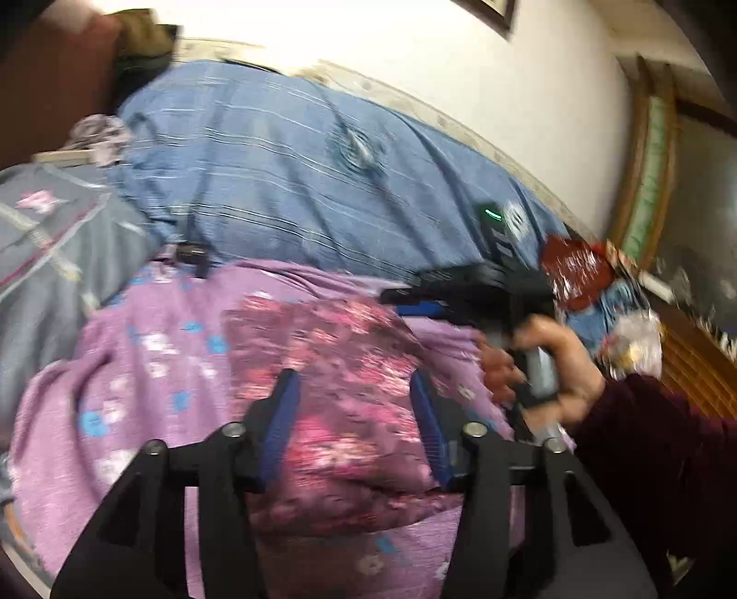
distance the purple flowered blanket located at <138, 369> to the floral garment located at <341, 369>	18.7 centimeters
camera range to the purple flowered blanket located at <138, 369>	18.9 centimeters
closest between the floral garment located at <341, 369> and point <360, 275>	The floral garment located at <341, 369>
larger camera distance point <566, 164> or point <390, 58>	Point <566, 164>
point <476, 114> distance from viewpoint	84.6 centimeters
sensor-to-point <385, 322> distance	35.9 centimeters
range to point <367, 286>	57.3 centimeters
